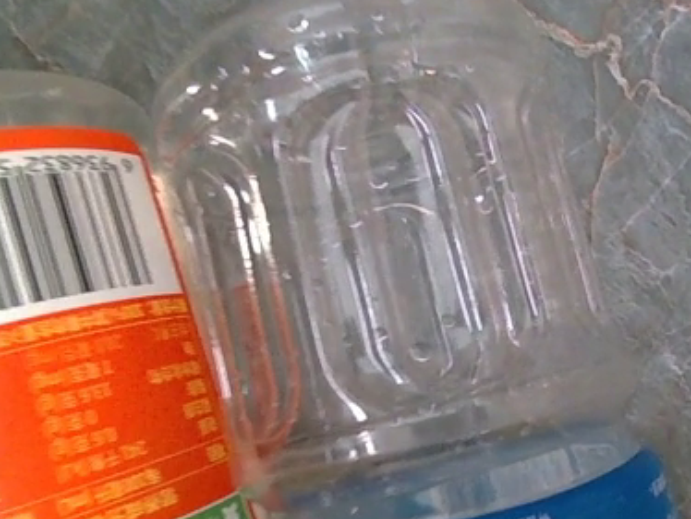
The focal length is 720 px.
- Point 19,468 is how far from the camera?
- About 10.3cm.
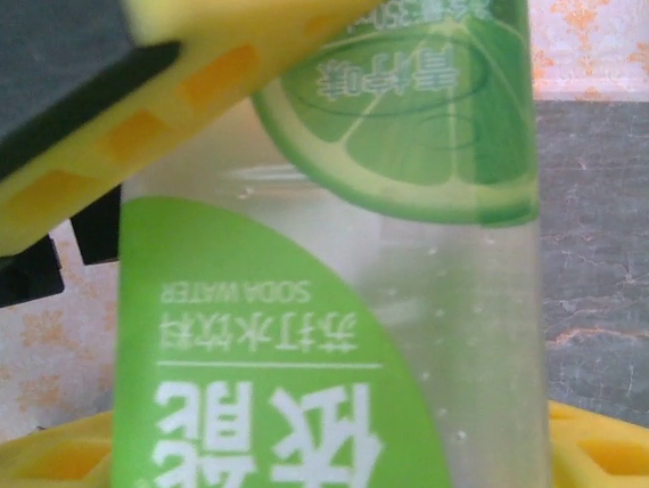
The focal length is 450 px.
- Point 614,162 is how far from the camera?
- About 40.4cm.
